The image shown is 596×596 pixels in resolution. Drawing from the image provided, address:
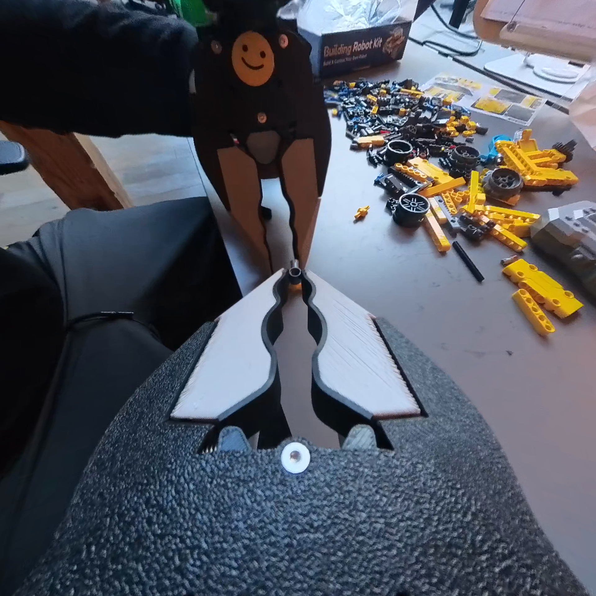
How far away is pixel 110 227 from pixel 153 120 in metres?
0.216

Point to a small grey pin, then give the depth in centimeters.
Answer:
(294, 272), 14.9 centimeters

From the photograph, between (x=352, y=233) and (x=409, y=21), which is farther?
(x=409, y=21)

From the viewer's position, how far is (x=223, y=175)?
17.4 centimetres

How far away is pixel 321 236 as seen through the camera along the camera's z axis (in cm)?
25.1

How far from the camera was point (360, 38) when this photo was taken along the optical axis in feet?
1.458

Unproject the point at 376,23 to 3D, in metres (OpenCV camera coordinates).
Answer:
(0.139, -0.489, 0.446)

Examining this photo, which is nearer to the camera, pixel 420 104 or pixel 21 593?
pixel 21 593

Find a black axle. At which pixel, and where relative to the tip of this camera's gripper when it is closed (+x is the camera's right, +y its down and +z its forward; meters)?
[467,261], offset (0.157, -0.020, 0.077)

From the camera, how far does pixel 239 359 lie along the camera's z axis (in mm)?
79

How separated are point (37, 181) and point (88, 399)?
188.9 centimetres

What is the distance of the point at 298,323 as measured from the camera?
0.652 ft

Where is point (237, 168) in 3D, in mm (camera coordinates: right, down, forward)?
(-42, -90, 174)

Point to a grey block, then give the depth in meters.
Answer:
[567, 232], 0.214 meters

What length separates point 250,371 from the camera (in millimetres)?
75

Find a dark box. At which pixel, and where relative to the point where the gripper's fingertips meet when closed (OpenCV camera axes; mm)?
(361, 48), offset (117, -445, 307)

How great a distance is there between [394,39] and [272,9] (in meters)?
0.531

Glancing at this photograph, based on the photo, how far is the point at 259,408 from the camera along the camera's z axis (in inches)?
2.70

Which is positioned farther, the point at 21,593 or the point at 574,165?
the point at 574,165

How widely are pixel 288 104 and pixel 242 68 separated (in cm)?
3.3

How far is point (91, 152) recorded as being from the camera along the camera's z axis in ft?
3.151
